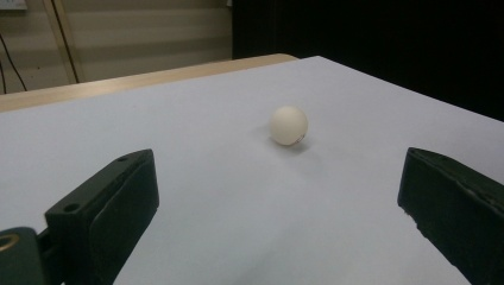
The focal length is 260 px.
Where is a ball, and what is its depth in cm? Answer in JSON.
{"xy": [288, 125], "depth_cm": 24.5}
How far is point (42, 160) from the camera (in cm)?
21.4
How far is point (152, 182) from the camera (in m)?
0.08
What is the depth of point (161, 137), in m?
0.26
